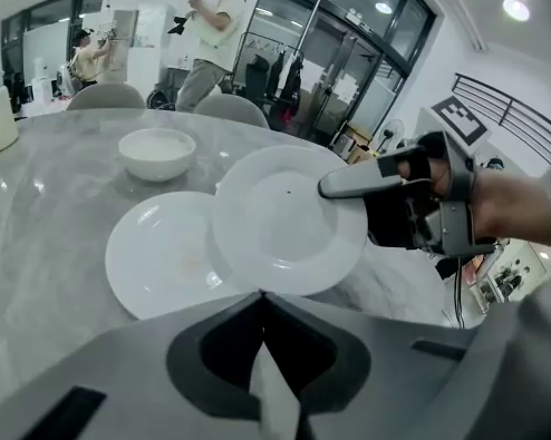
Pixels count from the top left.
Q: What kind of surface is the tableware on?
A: It is on a grey and white marble-patterned tabletop.
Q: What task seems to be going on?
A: Someone seems to be using a hand-held gripper to pick up or place a white plate.
Q: depth from camera for the surface at column 135, row 226
Give it in m. Answer in JSON.
A: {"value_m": 0.134}
Q: Which is closer to where the photo was taken from, the surface at column 134, row 77 or the surface at column 346, row 266? Answer in JSON.
A: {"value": "surface at column 346, row 266"}
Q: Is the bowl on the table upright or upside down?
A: The bowl is upright.
